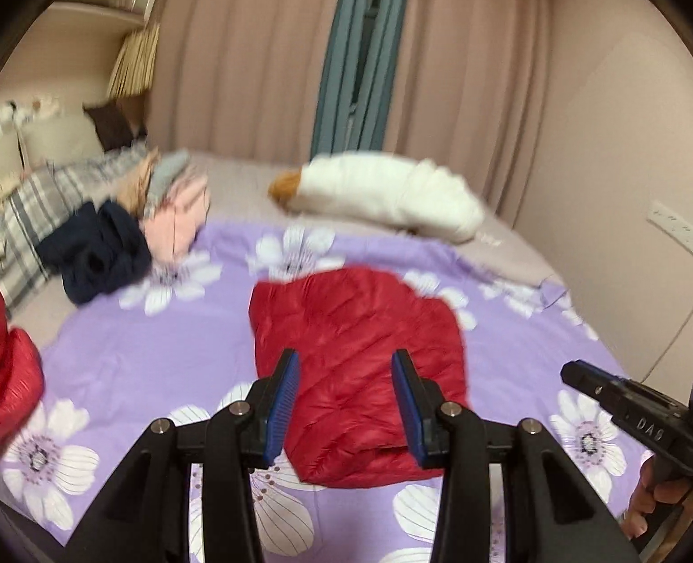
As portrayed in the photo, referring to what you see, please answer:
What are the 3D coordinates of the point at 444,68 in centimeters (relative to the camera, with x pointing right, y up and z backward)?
(44.8, 98.2, -94.4)

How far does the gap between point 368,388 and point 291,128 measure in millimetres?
1224

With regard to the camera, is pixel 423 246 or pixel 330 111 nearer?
pixel 423 246

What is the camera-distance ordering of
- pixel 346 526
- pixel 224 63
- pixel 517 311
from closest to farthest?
1. pixel 346 526
2. pixel 517 311
3. pixel 224 63

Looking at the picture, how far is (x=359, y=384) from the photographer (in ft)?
0.939

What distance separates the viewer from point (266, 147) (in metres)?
1.192

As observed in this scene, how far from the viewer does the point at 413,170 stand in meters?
0.638

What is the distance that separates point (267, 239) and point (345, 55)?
0.977 m

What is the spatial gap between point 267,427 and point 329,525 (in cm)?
23.4

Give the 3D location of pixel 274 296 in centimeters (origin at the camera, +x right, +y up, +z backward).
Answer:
(-10.3, -2.2, -39.1)

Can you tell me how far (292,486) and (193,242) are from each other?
58.8 cm

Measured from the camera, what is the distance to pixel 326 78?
998 mm

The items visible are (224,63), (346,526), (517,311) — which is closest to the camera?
(346,526)

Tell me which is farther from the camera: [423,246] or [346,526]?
[423,246]

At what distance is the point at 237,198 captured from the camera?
0.806 metres

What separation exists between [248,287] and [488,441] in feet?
1.732

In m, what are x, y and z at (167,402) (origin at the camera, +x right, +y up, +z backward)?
(-0.241, -0.161, -0.294)

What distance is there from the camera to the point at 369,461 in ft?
0.805

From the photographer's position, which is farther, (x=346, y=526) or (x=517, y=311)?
(x=517, y=311)

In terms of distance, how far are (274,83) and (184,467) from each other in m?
1.388

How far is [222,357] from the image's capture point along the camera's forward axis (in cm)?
38.1

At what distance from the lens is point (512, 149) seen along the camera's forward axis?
110.9cm

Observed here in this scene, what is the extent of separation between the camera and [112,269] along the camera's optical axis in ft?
1.446
